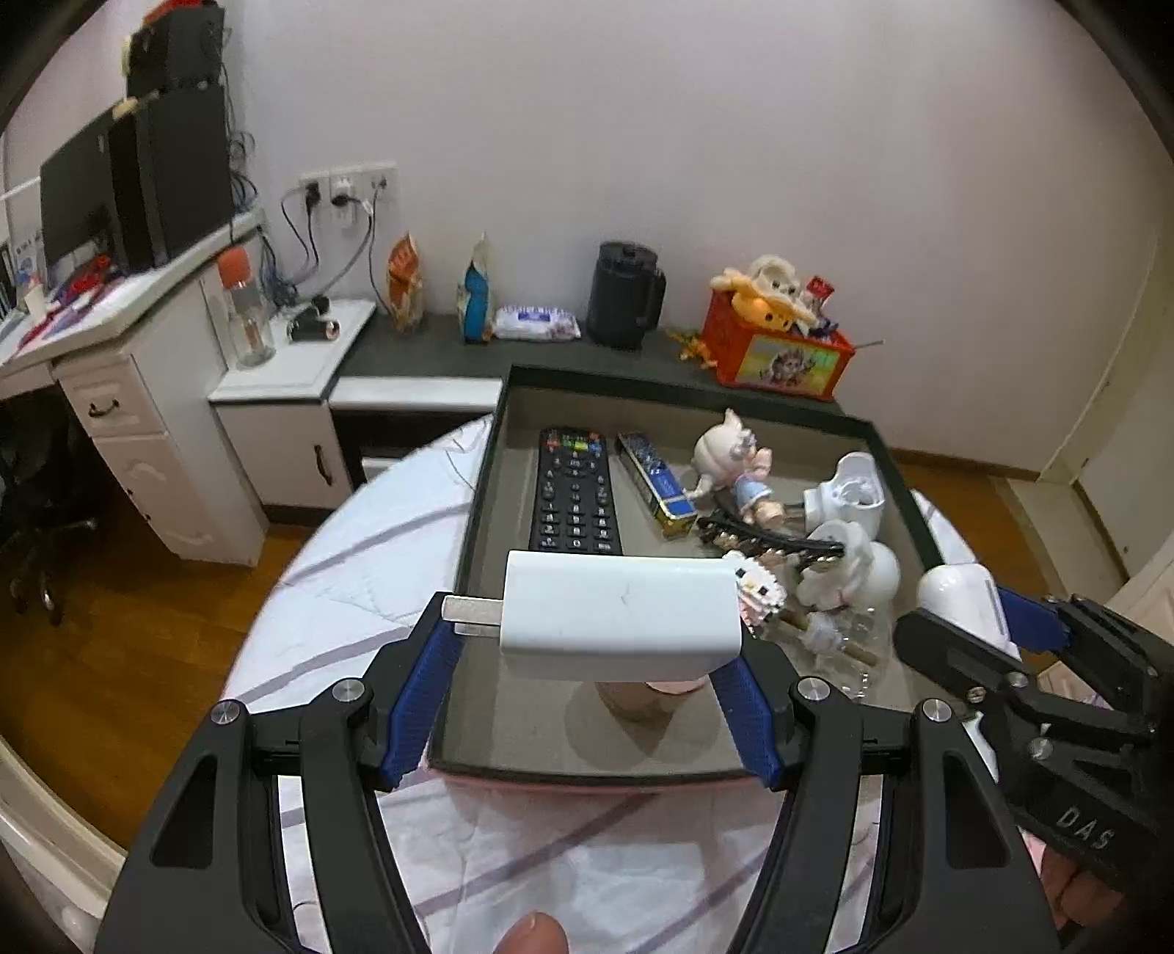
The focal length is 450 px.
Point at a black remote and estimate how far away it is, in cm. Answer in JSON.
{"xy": [572, 501], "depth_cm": 23.9}
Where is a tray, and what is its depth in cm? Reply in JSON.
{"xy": [511, 730], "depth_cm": 18.5}
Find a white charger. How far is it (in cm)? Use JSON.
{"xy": [580, 617], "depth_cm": 8.6}
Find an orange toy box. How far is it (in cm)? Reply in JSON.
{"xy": [752, 356], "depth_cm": 92.6}
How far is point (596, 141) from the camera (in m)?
0.768
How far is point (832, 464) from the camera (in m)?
0.323
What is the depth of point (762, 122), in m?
0.714
